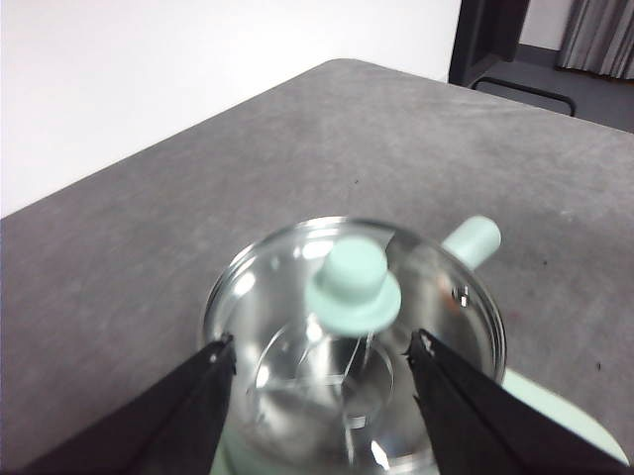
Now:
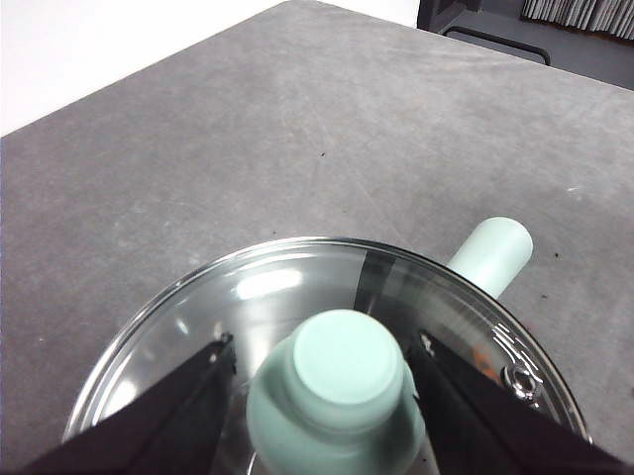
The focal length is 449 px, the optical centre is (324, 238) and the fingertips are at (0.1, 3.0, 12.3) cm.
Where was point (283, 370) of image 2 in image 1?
[324, 268]
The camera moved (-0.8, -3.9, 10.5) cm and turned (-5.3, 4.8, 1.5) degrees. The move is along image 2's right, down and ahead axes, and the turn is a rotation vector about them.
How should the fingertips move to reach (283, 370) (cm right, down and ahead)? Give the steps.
In image 1: (324, 268)
Lens distortion: small
With the camera's turn undone = (324, 268) rotated by (5.3, -4.8, -1.5) degrees = (287, 227)
Shift in y = 227 - 370 = -143 px
Pixels from centre = 227 - 238 = -11 px
Depth = (focal length * move down - pixels from centre * move ahead) / shift = (449 * (-3.9) - (-11) * 10.5) / (-143) = (-1751.1 - (-115.5)) / (-143) = -1635.6 / (-143) = 11.4 cm
Right of the camera = (x - centre x) * depth / focal length = (283 - 324) * 11.4 / 449 = -1.0 cm
Down from the camera = (y - centre y) * depth / focal length = (370 - 238) * 11.4 / 449 = 3.4 cm
From the fingertips = (right, down, depth) - fingertips = (-1.0, 3.4, 11.4) - (0.1, 3.0, 12.3) = (-1.1, 0.4, -0.9) cm
Between the fingers? yes
